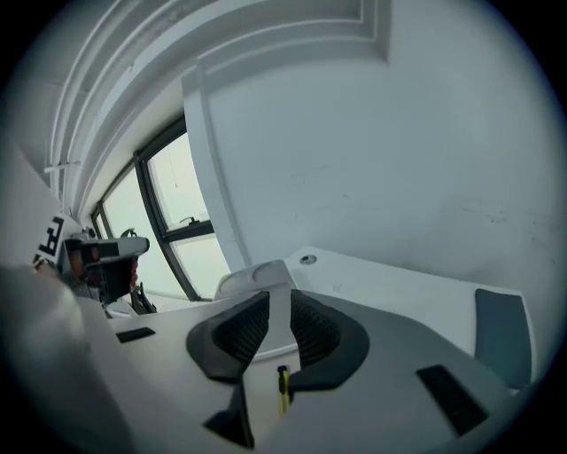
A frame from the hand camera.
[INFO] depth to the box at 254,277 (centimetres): 33.6
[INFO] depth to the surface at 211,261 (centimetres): 110.8
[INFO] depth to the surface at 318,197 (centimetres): 56.1
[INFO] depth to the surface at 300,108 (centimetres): 45.2
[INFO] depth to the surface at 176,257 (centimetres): 114.0
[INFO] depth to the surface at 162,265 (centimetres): 124.2
